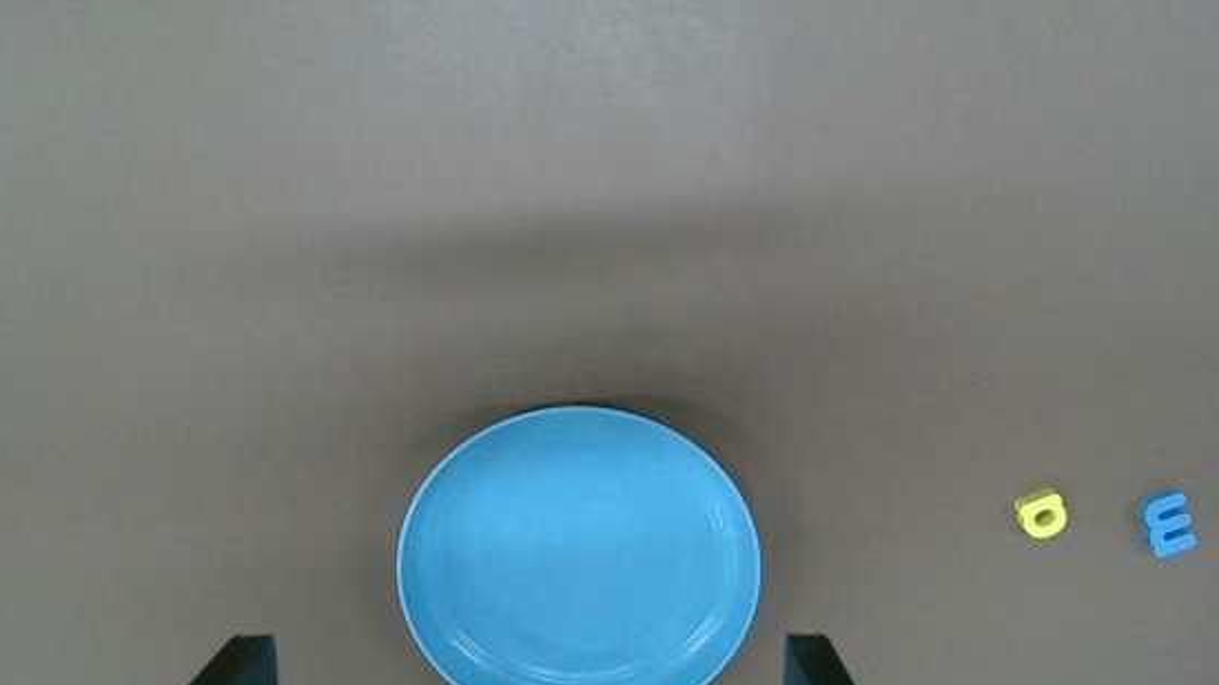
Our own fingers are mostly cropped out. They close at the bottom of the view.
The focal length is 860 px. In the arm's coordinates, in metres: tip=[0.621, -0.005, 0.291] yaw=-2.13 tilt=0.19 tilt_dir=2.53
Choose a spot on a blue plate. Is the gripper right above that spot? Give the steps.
Blue plate: pixel (577, 546)
Going straight down, the gripper lands at: (572, 289)
Offset right in the picture: about 0.000 m
Offset up in the picture: about -0.146 m
Picture right, in the arm's axes = (cos(yaw), sin(yaw)) = (cos(-2.13), sin(-2.13)) = (-0.531, -0.848)
Picture up, in the arm's axes = (-sin(yaw), cos(yaw)) = (0.848, -0.531)
Move = offset right * picture right + offset up * picture up = 0.000 * (-0.531, -0.848) + (-0.146) * (0.848, -0.531) = (-0.124, 0.078) m
New position = tip + move = (0.621, -0.005) + (-0.124, 0.078) = (0.497, 0.073) m
Length of the move = sqrt((-0.124)^2 + 0.078^2) = 0.146 m
Lined up (within 0.02 m)? 0.146 >= 0.02, so no
